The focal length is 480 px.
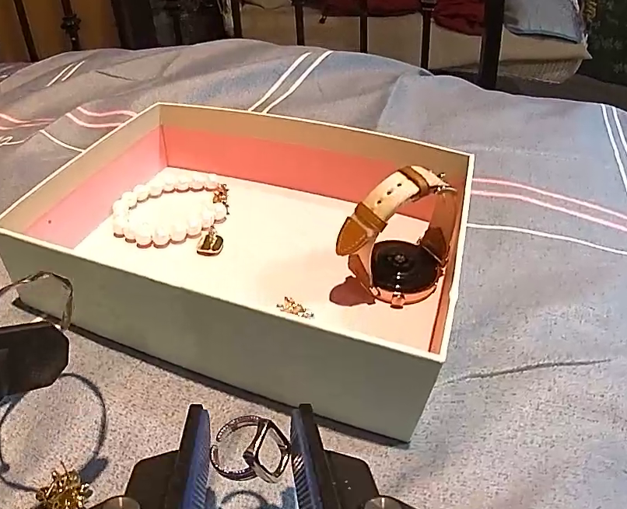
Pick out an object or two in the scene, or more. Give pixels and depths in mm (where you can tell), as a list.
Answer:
- watch [397, 252]: 237 mm
- silver ring [253, 452]

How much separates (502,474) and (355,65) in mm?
392

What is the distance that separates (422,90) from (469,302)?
24.1 centimetres

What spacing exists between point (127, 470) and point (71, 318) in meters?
0.081

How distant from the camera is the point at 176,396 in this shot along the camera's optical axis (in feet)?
0.571

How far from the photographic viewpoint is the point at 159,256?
244 mm

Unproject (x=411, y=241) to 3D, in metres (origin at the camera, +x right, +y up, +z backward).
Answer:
(0.054, 0.008, -0.260)

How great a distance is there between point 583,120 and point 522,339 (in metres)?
0.288

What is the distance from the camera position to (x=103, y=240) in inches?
9.89

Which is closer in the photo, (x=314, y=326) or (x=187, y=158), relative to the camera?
(x=314, y=326)

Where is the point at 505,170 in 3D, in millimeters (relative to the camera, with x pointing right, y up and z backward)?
(133, 59, -310)

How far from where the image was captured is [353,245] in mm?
203

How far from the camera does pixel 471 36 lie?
115.2 centimetres

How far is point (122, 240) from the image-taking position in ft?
0.828

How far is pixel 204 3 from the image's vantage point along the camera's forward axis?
1198 millimetres

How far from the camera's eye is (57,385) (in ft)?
0.564

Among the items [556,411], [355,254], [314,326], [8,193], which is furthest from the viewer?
[8,193]

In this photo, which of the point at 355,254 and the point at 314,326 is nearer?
the point at 314,326
